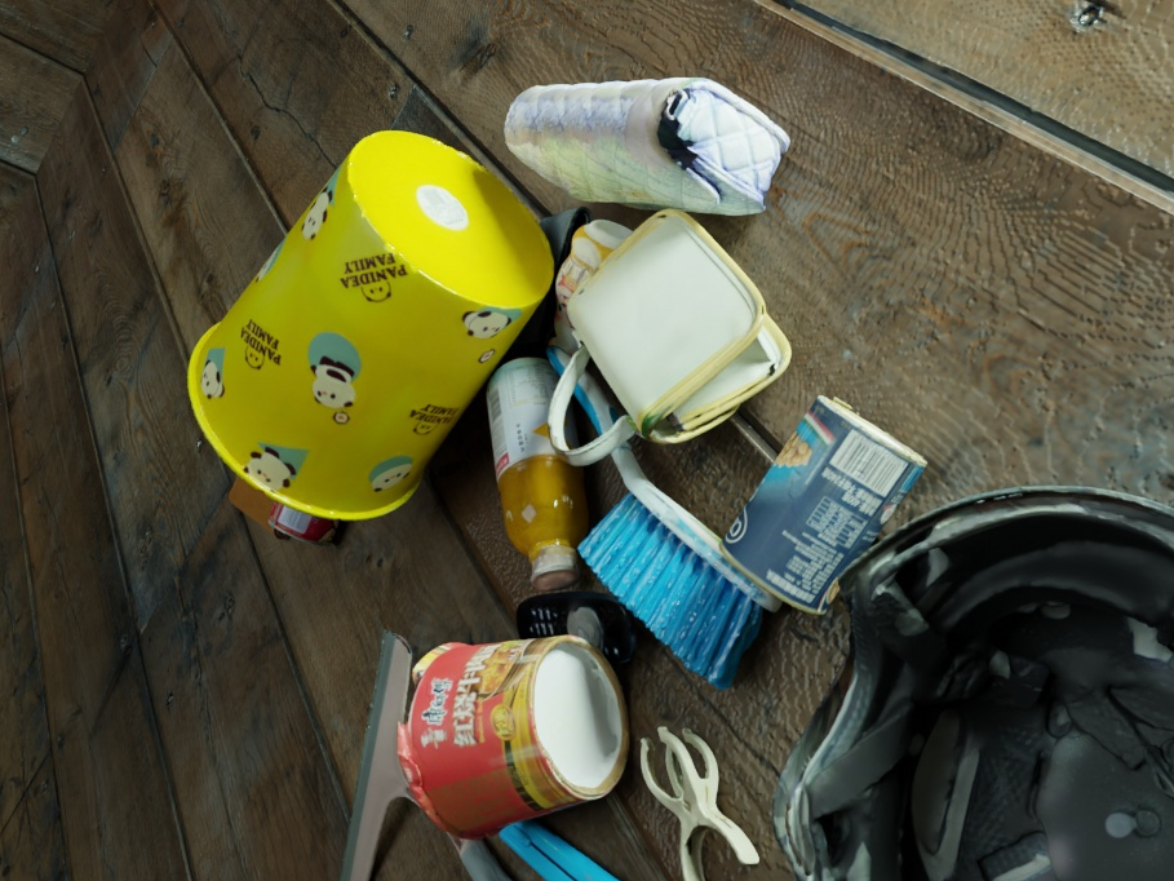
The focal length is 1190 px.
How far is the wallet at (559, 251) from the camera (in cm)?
100.9
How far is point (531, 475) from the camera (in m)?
0.884
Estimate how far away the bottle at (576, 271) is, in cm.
93.6
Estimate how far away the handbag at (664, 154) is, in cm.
87.8
